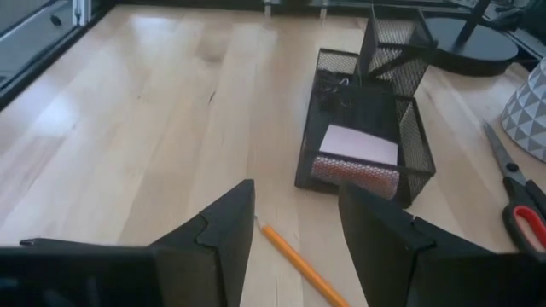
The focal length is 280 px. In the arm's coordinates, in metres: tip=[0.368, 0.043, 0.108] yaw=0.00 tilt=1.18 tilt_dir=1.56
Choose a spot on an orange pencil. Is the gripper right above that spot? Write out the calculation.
Orange pencil: pixel (300, 263)
Going straight down, the gripper lands at: (279, 304)
Offset right in the picture ≈ 0.015 m
Offset up in the picture ≈ 0.026 m
Picture right, in the arm's axes = (cos(yaw), sin(yaw)) = (cos(0.00), sin(0.00)) = (1.000, 0.000)
Picture up, in the arm's axes = (-sin(yaw), cos(yaw)) = (0.000, 1.000)
Move = offset right · picture right + offset up · picture up = 0.015 · (1.000, 0.000) + 0.026 · (0.000, 1.000) = (0.015, 0.026) m
Goal = tip + move = (0.368, 0.043) + (0.015, 0.026) = (0.383, 0.069) m
Distance to move = √(0.015² + 0.026²) = 0.030 m
Lined up (within 0.02 m)? 0.030 ≥ 0.02, so no
